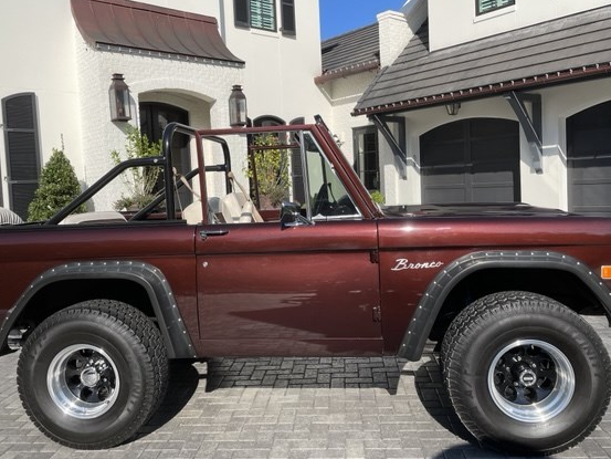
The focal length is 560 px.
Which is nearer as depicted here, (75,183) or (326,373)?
(326,373)

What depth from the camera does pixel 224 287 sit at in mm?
3382

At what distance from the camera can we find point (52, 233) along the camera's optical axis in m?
3.49

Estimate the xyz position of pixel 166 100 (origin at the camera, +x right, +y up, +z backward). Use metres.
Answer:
(-3.09, 2.87, -12.46)

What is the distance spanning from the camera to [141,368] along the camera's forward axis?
332 centimetres

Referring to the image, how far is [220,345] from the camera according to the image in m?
3.45

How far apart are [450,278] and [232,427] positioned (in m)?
1.72

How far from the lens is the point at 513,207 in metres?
4.15

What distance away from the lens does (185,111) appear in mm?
13101

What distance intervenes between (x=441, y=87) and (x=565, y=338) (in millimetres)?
9378

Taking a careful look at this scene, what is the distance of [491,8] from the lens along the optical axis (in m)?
12.0

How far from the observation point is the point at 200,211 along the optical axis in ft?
12.2

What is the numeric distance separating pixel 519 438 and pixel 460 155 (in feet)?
33.8

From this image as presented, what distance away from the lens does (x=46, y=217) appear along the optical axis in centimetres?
1014

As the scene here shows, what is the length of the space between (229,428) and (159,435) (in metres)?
0.44

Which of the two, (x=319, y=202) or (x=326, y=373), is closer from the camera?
(x=319, y=202)

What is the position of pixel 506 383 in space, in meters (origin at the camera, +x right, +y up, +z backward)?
(1.16, -0.88, -3.27)

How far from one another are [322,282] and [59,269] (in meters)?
1.59

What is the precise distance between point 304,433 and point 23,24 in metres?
9.74

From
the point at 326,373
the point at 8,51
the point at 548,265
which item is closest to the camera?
the point at 548,265

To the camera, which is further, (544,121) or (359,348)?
(544,121)

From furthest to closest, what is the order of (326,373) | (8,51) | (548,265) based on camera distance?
(8,51)
(326,373)
(548,265)

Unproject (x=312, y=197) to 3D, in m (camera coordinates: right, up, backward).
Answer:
(0.04, 0.20, -3.51)
